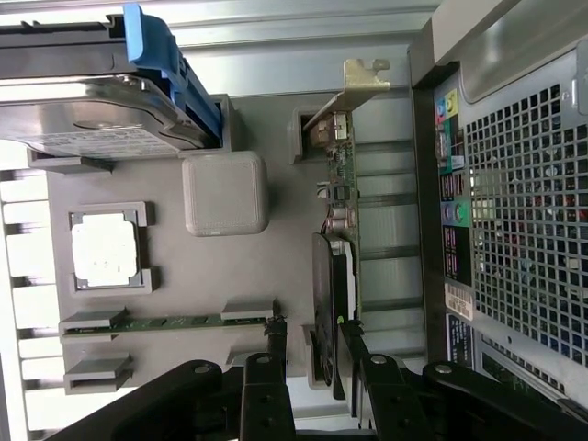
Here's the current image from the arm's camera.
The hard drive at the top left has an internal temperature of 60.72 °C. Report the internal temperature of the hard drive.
60.72 °C
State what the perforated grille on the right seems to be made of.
Metal
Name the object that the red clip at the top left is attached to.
The clip at the top left is blue, not red, and it is attached to what looks like a hard drive.
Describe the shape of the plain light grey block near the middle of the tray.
Square with rounded corners
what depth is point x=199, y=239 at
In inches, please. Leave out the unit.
10.4
